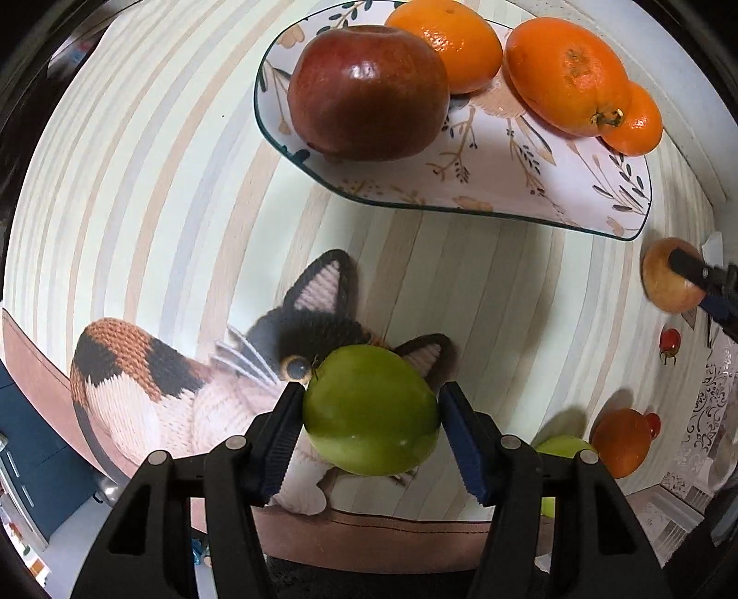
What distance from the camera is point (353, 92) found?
71mm

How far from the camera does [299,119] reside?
0.08 m

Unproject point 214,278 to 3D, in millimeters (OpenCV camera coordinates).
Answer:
(-82, -18, 132)

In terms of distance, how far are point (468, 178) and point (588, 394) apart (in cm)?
17.2

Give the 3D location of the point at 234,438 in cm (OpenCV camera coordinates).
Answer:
(-4.2, 3.9, 7.4)

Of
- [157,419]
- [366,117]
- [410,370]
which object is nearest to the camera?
[366,117]

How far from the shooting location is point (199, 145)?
0.403 feet

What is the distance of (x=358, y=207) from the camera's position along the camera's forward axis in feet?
0.44

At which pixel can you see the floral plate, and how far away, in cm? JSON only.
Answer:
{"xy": [507, 170], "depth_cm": 13.0}

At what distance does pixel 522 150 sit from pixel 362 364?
0.494 ft

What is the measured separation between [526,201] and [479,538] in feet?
0.80

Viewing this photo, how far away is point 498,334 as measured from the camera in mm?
146

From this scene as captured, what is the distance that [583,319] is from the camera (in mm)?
151

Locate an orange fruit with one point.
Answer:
[620,440]

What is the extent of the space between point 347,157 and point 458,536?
25.1 cm

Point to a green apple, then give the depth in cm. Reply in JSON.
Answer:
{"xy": [369, 410], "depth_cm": 9.3}

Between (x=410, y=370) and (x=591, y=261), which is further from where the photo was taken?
(x=591, y=261)

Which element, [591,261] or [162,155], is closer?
[162,155]

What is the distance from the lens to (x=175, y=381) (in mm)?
134

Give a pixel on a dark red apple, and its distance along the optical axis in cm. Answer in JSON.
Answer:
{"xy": [366, 92], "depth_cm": 7.1}

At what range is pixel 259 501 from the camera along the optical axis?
0.06 m
